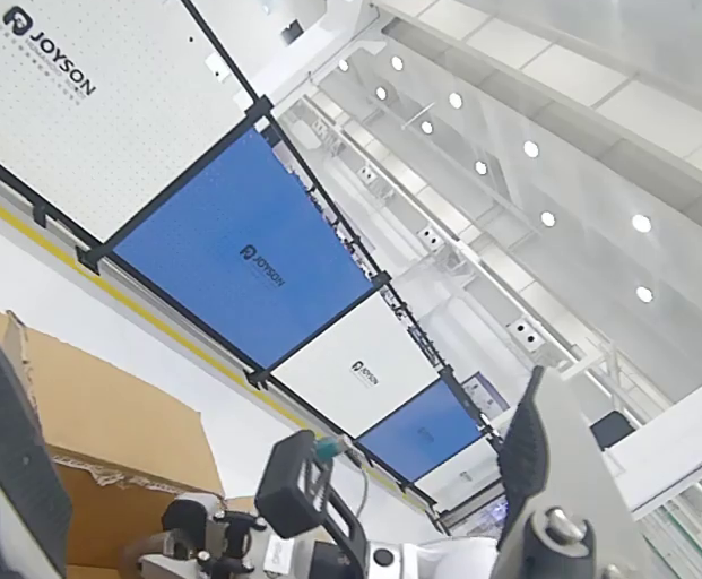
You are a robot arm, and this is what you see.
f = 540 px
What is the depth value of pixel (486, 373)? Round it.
Depth: 879 cm.
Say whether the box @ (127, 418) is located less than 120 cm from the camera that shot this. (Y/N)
Y
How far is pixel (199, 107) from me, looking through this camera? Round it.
About 242 cm.
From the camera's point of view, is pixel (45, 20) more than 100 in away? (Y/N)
N
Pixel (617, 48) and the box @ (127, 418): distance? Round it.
Looks like 935 cm.
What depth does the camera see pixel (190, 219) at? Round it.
It's roughly 273 cm from the lens.
